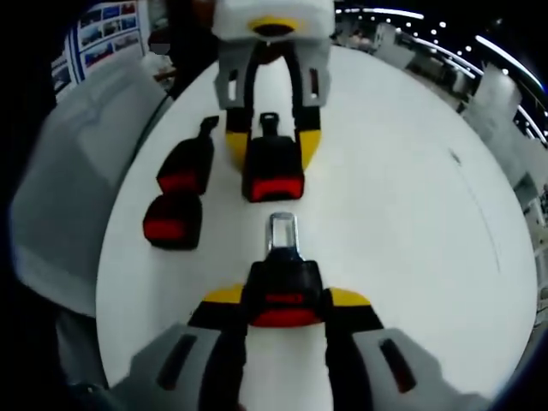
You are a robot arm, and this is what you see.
> What depth does the camera see the surface at (402, 247) at? (in cm)
14.4
> How much depth separates the surface at (325, 194) from the surface at (342, 76)? (in cm)
22.6
> Am I right that the surface at (397, 112) is closer to the camera than the surface at (429, 257), or not? Answer yes or no.
No.
> how far the surface at (381, 287) from the surface at (397, 112)
(in cm)
38.0
> Give me the depth of the surface at (381, 287). (in cm)
12.6
> please estimate depth for the surface at (322, 235)
(in cm)
15.1
> how far the surface at (402, 247) from the surface at (429, 257)
(in cm)
4.0
